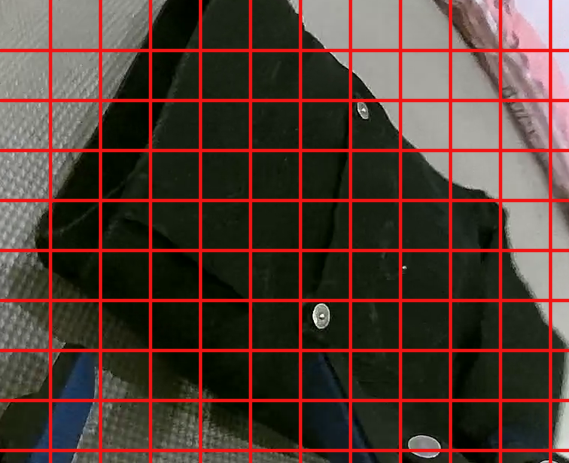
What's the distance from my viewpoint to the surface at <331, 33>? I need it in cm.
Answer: 31.0cm
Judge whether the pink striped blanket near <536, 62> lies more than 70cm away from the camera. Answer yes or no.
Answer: no
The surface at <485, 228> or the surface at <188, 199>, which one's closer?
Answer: the surface at <188, 199>
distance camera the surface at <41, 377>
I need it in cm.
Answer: 13.2cm
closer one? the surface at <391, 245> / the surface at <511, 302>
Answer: the surface at <391, 245>
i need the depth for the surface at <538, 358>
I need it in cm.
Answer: 38.5cm
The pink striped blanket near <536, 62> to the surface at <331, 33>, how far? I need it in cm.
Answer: 36.2cm
